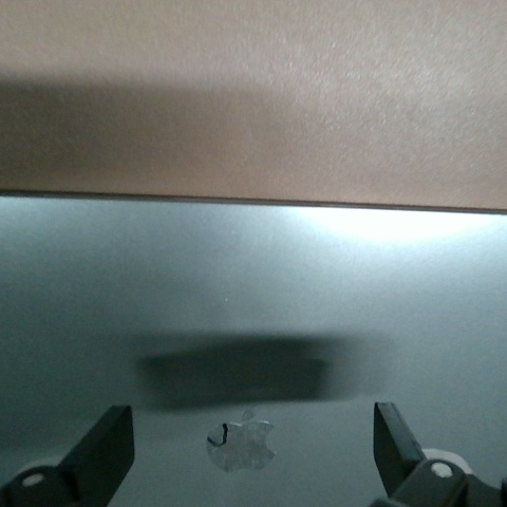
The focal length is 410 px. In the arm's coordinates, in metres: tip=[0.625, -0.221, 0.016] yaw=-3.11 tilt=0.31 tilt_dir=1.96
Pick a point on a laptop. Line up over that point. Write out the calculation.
Laptop: at (252, 326)
Going straight down, the gripper lands at: (253, 390)
Offset right in the image ≈ 0.001 m
Offset up in the image ≈ 0.031 m
Image right, in the arm's axes = (cos(yaw), sin(yaw)) = (cos(-3.11), sin(-3.11)) = (-1.000, -0.032)
Image up, in the arm's axes = (-sin(yaw), cos(yaw)) = (0.032, -1.000)
Move = offset right * image right + offset up * image up = 0.001 * (-1.000, -0.032) + 0.031 * (0.032, -1.000) = (0.000, -0.031) m
Target = tip + move = (0.625, -0.221) + (0.000, -0.031) = (0.625, -0.252) m
Length of the move = sqrt(0.000^2 + (-0.031)^2) = 0.031 m
Lined up to begin with (within 0.02 m)? 0.031 >= 0.02, so no
